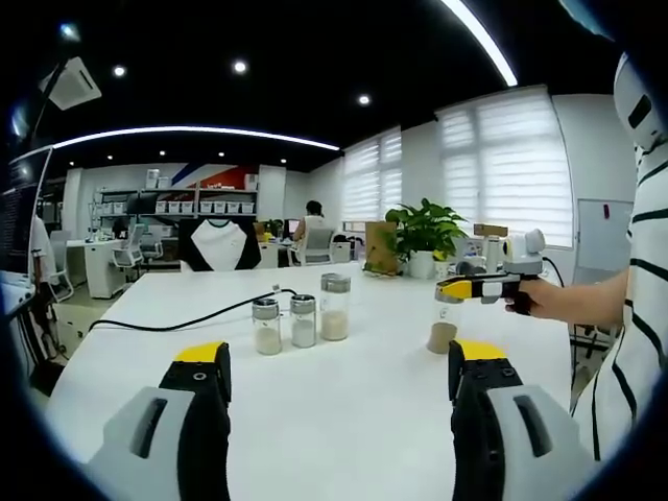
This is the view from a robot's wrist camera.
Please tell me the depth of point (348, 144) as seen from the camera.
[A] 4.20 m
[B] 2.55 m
A

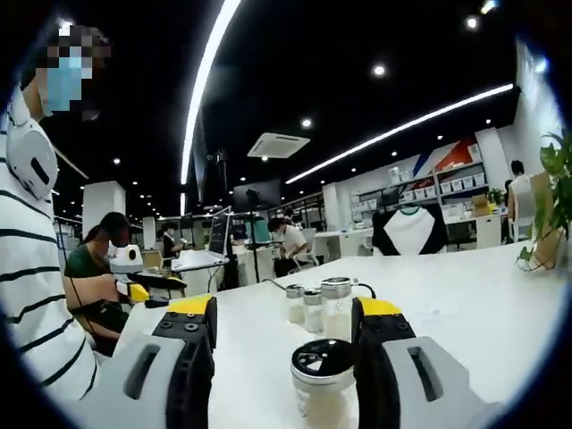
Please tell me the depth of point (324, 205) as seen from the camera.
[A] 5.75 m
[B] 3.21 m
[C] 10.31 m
A

